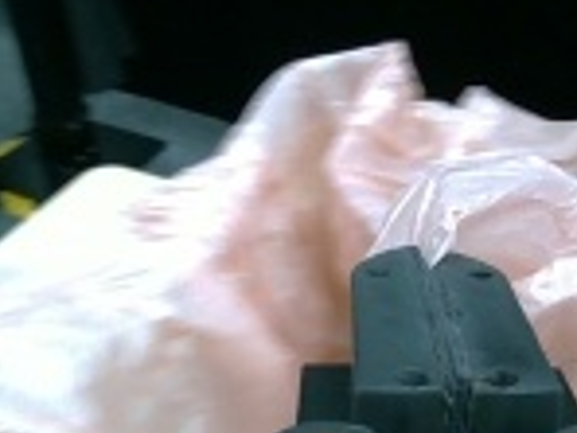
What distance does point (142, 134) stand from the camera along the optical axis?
6.101ft

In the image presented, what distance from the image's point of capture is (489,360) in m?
0.08

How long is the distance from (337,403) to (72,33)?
5.729 ft

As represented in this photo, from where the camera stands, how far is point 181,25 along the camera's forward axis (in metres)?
1.67

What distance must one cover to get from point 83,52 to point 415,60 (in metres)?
0.72

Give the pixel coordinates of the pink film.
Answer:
[442, 212]

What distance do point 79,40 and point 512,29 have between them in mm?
896

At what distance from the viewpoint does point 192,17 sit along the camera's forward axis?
1646 millimetres

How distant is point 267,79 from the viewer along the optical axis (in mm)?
1637

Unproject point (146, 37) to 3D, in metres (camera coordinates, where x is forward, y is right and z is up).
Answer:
(1.743, -0.279, 0.354)

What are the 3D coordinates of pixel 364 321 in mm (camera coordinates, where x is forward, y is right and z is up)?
(93, 9, -12)

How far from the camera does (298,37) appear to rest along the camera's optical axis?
1527 mm

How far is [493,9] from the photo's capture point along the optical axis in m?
1.28

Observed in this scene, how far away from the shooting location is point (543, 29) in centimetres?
125.4
